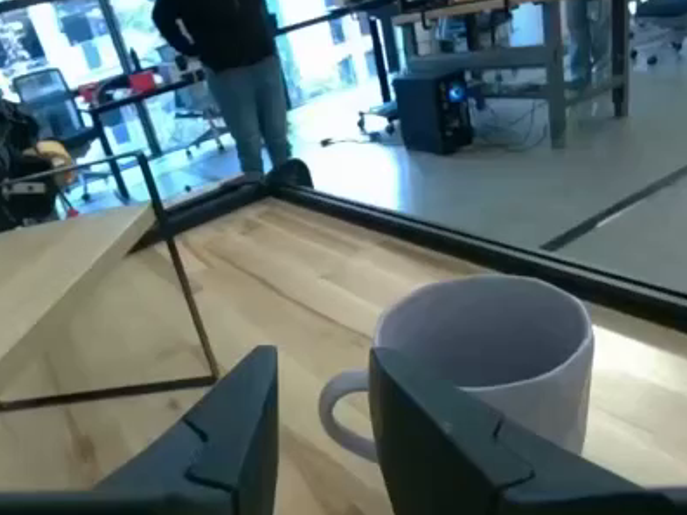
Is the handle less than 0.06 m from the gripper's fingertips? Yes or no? No
